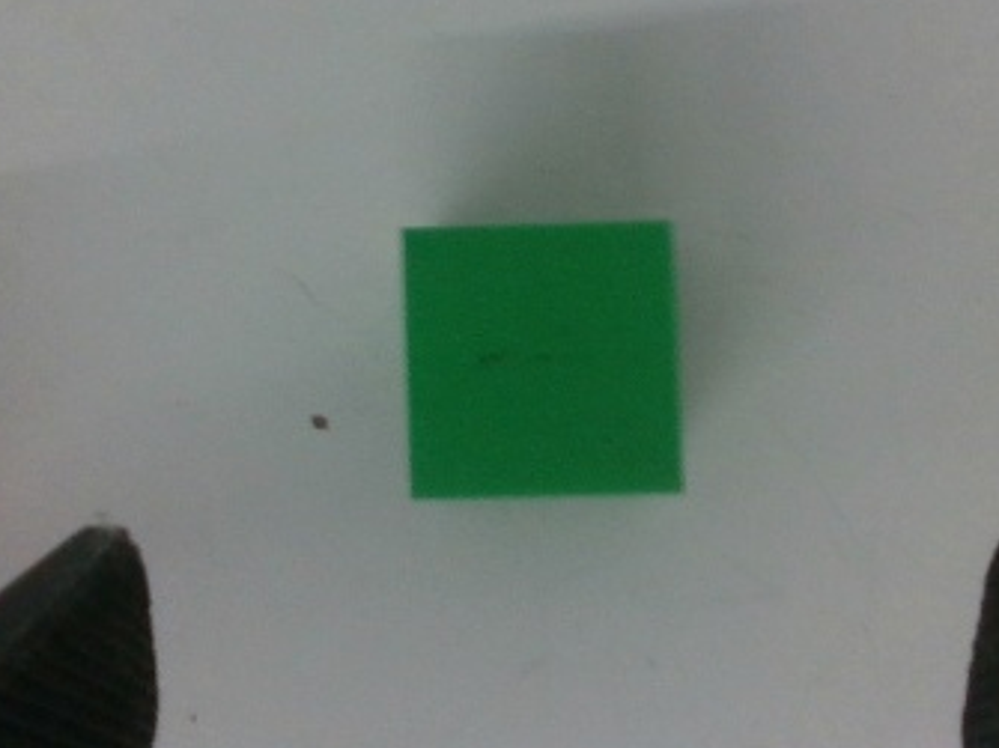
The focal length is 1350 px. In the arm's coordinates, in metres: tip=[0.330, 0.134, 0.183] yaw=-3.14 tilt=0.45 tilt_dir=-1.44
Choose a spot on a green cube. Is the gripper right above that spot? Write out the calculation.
Green cube: at (544, 362)
Spot straight below the gripper: (564, 505)
Offset right in the image ≈ -0.004 m
Offset up in the image ≈ 0.029 m
Image right, in the arm's axes = (cos(yaw), sin(yaw)) = (cos(-3.14), sin(-3.14)) = (-1.000, -0.002)
Image up, in the arm's axes = (-sin(yaw), cos(yaw)) = (0.002, -1.000)
Move = offset right * image right + offset up * image up = -0.004 * (-1.000, -0.002) + 0.029 * (0.002, -1.000) = (0.004, -0.029) m
Goal = tip + move = (0.330, 0.134) + (0.004, -0.029) = (0.334, 0.105) m
Distance to move = sqrt(0.004^2 + (-0.029)^2) = 0.029 m
Lined up (within 0.02 m)? 0.029 >= 0.02, so no
